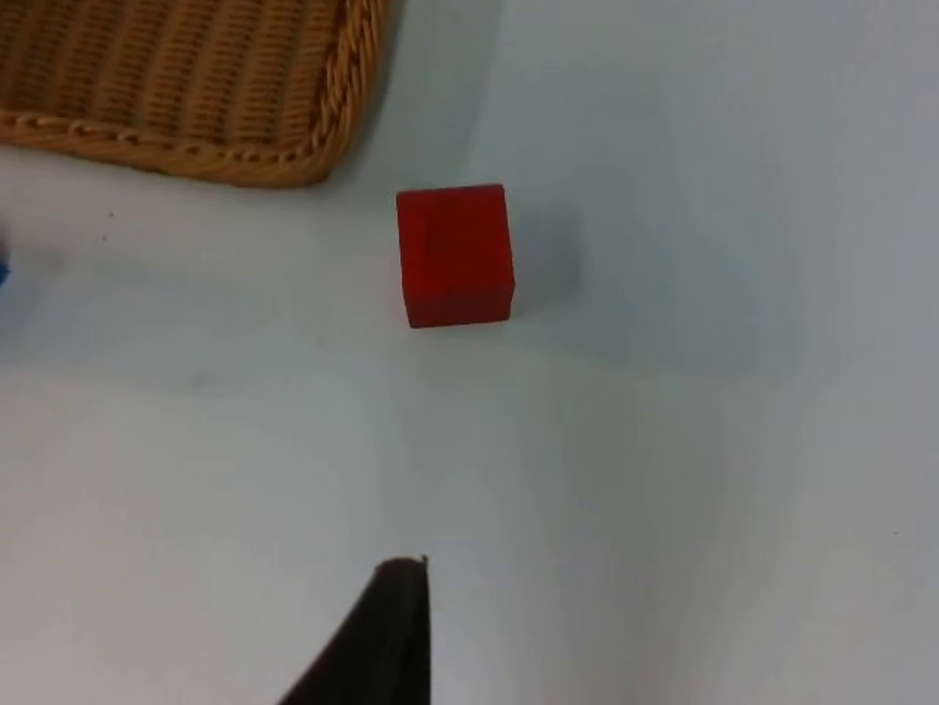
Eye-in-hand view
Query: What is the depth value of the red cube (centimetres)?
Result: About 38.8 cm.
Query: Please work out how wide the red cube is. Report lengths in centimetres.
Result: About 4.8 cm.
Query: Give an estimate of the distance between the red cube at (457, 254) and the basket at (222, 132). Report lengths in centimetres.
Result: About 14.8 cm.
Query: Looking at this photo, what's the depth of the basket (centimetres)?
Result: About 44.7 cm.
